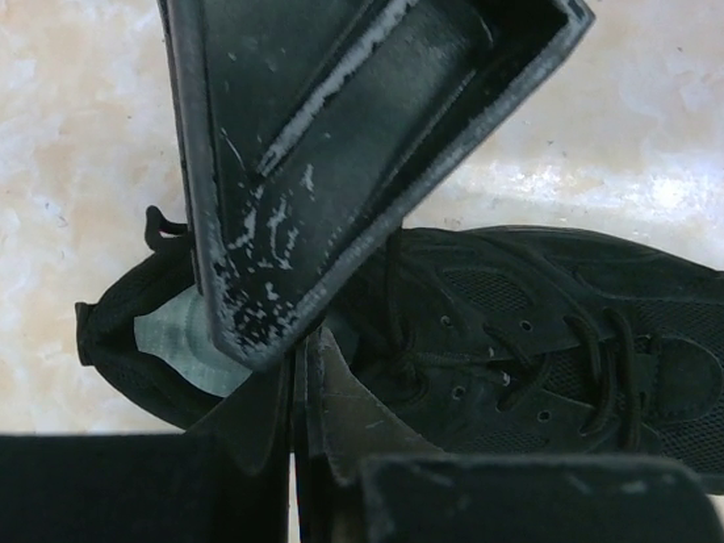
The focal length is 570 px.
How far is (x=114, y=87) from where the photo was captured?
298 millimetres

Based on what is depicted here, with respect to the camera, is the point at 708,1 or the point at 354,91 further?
the point at 708,1

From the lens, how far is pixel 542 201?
275 millimetres

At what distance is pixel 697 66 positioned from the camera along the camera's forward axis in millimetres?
276

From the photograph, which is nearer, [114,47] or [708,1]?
[708,1]

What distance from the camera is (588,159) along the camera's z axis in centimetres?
27.5

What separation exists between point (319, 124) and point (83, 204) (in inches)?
9.72

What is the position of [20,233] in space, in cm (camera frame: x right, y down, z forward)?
(-18.9, -2.1, 29.5)

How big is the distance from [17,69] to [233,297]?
0.296 metres

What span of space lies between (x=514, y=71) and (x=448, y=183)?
0.191 m

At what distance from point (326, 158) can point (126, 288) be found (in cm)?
10.1

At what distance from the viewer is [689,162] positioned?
27.2 cm

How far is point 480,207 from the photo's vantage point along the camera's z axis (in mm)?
277

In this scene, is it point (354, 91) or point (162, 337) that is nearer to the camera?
point (354, 91)

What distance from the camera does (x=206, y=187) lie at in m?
0.091

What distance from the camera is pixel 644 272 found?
210 millimetres

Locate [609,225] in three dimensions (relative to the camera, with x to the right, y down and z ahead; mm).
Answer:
(112, -21, 272)

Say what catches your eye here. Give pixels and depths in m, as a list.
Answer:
- shoe (657,374): 0.195 m
